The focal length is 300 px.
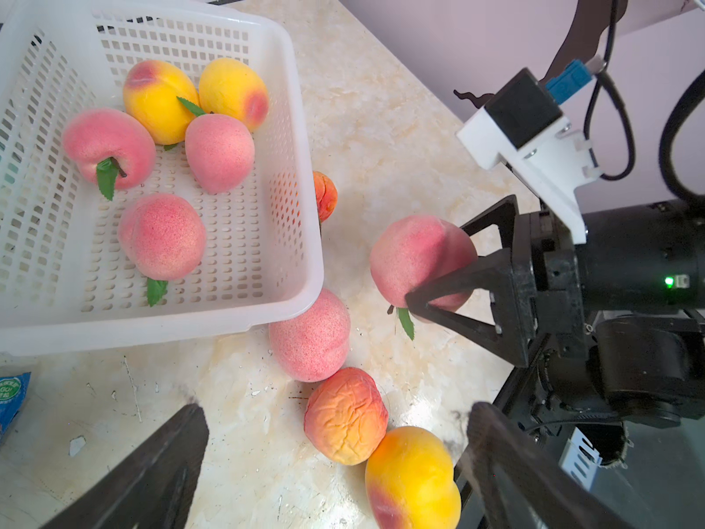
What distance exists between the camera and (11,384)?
0.222 m

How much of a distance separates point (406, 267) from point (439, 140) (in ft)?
1.252

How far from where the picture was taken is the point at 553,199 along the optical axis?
0.171 meters

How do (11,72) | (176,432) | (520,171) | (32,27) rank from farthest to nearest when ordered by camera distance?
(32,27), (11,72), (520,171), (176,432)

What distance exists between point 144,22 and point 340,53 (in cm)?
32.0

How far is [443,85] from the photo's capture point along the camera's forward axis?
24.54 inches

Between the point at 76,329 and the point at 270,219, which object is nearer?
the point at 76,329

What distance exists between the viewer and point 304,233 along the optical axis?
0.263 metres

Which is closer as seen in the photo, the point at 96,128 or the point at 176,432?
the point at 176,432

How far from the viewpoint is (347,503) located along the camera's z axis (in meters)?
0.285

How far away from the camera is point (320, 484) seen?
0.929 ft

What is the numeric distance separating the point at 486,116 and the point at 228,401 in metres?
0.302

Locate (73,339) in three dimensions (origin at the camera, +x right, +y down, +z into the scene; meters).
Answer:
(-0.176, 0.044, 0.175)

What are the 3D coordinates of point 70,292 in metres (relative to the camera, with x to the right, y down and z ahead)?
(-0.266, 0.025, 0.261)

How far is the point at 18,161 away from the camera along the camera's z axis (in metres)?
0.229

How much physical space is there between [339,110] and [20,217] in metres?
0.408

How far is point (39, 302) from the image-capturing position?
0.767ft
